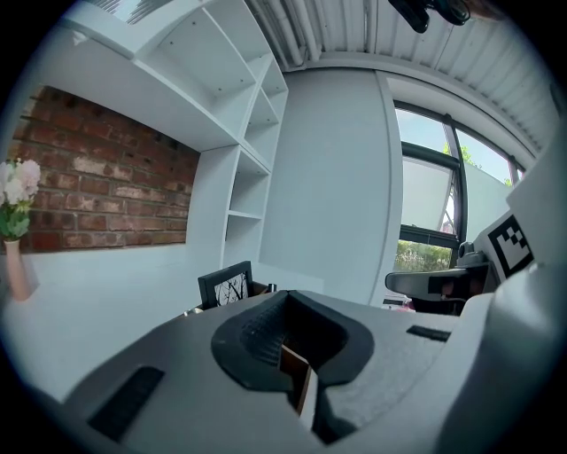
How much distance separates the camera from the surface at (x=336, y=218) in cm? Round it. 87 cm
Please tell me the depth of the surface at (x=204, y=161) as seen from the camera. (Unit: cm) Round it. 49 cm
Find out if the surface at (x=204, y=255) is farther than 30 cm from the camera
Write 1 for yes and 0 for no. 1
